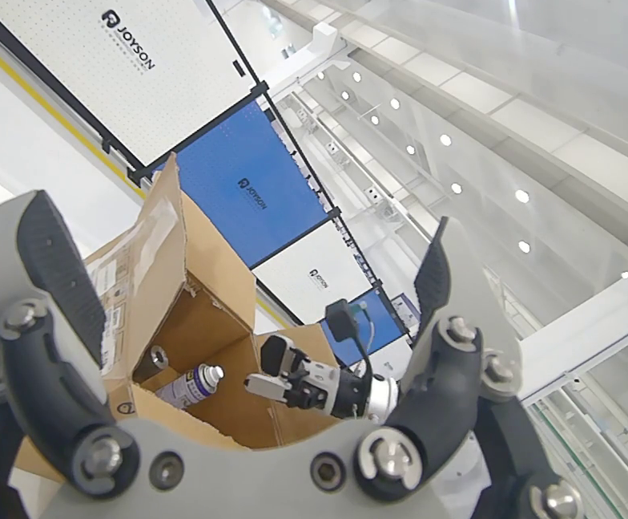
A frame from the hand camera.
camera distance: the spot at pixel x=508, y=211 less than the spot at pixel x=586, y=127?
[1] No
[2] Yes
[1]
Depth to the spot at pixel x=134, y=127, please.
[1] 4.99 metres
[2] 2.36 metres
[3] 3.43 metres
[2]
Say which is more distant from the camera: the spot at pixel x=153, y=108 or the spot at pixel x=372, y=83.
[1] the spot at pixel x=372, y=83
[2] the spot at pixel x=153, y=108
[1]
In this picture, how far from the camera is the spot at pixel x=602, y=510?
[1] 3.46 metres
[2] 1.72 metres
[3] 6.96 metres
[3]
Find the distance between the spot at pixel x=416, y=73 and the camera.
[1] 7.22 metres
[2] 12.50 metres
[1]
